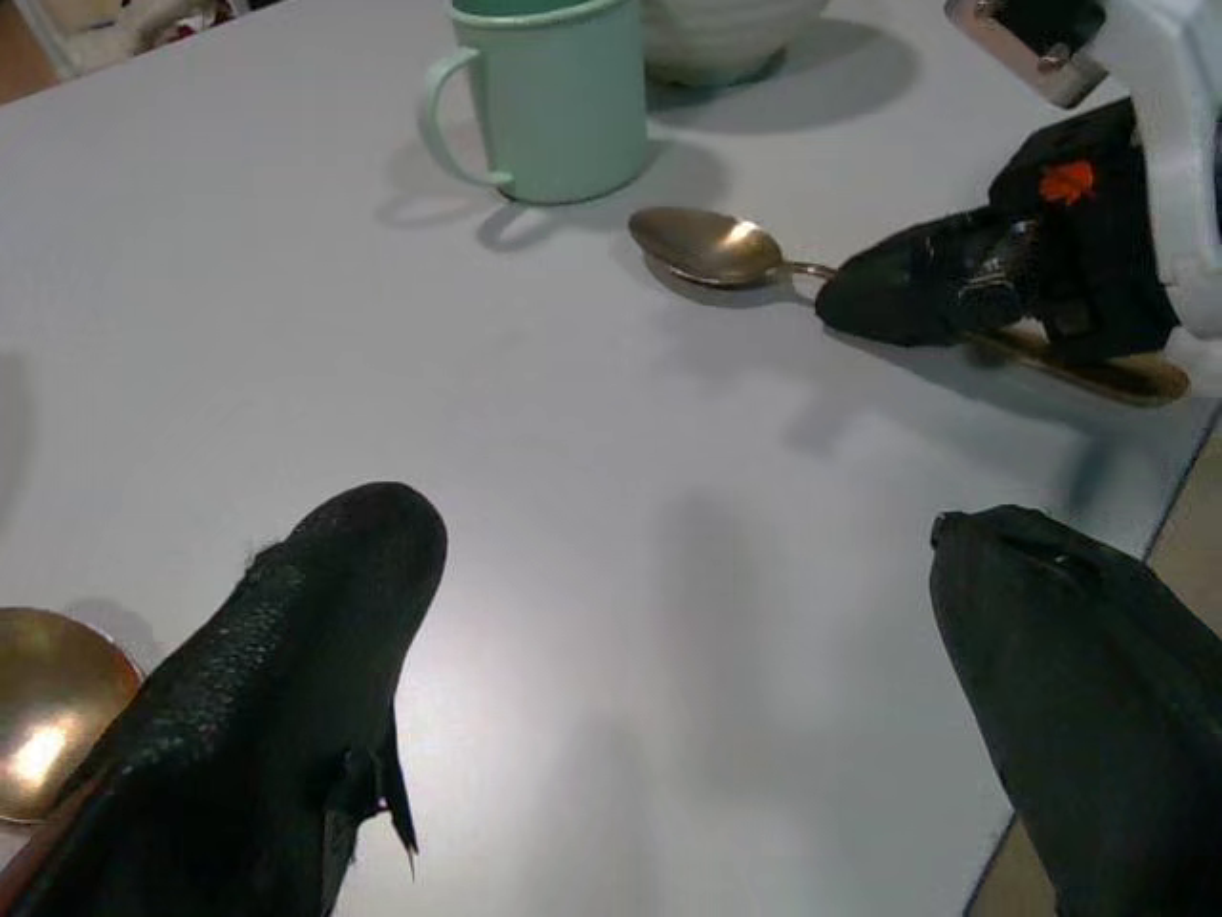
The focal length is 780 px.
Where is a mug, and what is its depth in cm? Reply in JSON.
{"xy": [554, 65], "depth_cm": 31.4}
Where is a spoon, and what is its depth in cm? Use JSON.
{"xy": [715, 249], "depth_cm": 31.0}
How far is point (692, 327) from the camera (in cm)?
28.7
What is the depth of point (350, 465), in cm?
26.1
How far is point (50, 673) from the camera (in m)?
0.206
